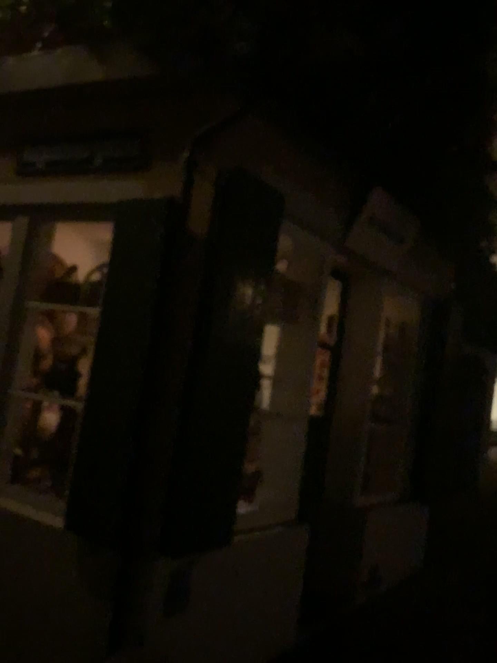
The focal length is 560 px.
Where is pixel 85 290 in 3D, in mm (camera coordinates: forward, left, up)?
(2998, 863, 182)

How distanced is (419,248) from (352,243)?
96 cm

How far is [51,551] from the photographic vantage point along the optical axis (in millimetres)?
2607

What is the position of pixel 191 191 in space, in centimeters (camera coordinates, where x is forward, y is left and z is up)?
(250, 25, 59)

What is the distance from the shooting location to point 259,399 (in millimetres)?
3434

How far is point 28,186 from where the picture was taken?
3074mm

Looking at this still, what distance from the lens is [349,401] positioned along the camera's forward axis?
13.4 ft

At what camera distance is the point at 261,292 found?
2676 mm

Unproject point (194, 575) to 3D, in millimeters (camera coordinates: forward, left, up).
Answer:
(2539, 241, -1129)

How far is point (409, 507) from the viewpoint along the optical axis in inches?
175

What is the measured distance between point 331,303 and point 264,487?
1306mm

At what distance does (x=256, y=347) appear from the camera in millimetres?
2676

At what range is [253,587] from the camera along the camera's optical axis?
9.54 feet

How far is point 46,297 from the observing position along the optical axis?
9.92 feet
